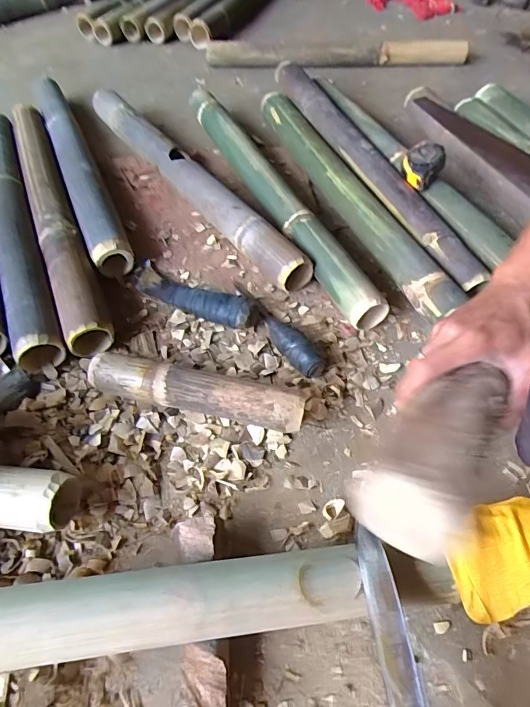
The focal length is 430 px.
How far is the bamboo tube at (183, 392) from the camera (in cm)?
50.3
